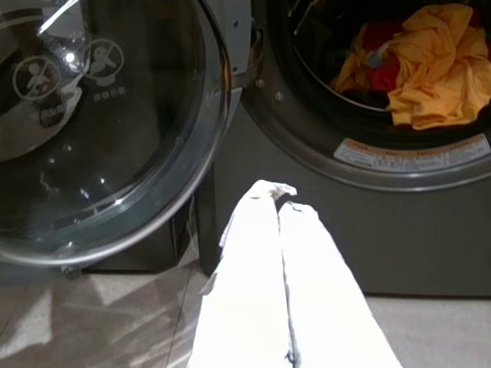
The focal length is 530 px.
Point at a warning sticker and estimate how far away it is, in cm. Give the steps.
Pixel: (411, 156)
Edge pixels: (333, 156), (489, 152)
Size in pixels = √((489 - 333)² + (156 - 152)²) = 156 px
Physical size ≈ 24.5 cm
Distance from the camera = focal length × physical size / size in pixels = 530 × 24.5 / 156 = 83.2 cm
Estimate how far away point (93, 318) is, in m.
1.039
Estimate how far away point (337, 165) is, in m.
0.868
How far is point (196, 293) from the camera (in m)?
1.077
